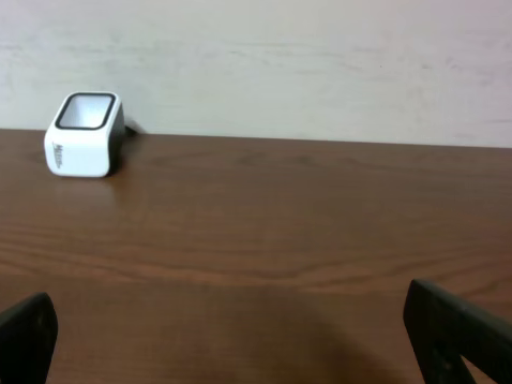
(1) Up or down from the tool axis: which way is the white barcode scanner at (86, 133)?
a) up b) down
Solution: b
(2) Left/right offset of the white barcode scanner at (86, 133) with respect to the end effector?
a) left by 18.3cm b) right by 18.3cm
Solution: a
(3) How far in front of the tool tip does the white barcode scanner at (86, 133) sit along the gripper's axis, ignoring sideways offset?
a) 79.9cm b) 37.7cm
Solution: b
